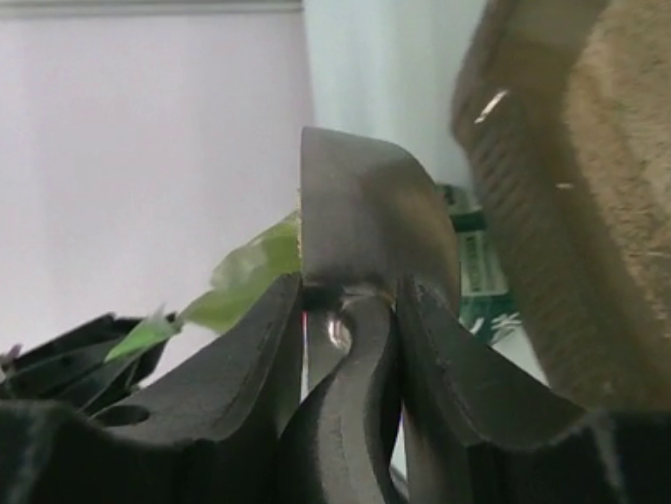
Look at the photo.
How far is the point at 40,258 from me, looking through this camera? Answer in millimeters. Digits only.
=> 1060
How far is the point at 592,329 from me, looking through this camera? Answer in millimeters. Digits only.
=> 312
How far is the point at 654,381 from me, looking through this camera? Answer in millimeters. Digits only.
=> 328
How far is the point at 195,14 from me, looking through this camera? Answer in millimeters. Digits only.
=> 1108
